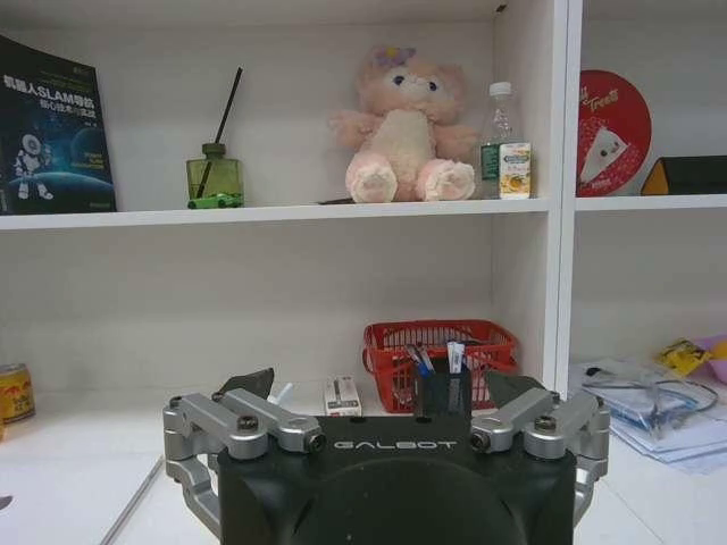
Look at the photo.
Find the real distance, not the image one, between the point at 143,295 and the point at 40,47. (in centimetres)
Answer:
roughly 46.9 cm
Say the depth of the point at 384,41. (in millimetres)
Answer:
roughly 796 mm
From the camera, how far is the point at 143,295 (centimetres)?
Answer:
roughly 84.9 cm
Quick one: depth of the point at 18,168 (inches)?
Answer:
roughly 25.5 in
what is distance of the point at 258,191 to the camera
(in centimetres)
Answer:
roughly 83.0 cm
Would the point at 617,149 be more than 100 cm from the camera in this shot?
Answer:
no
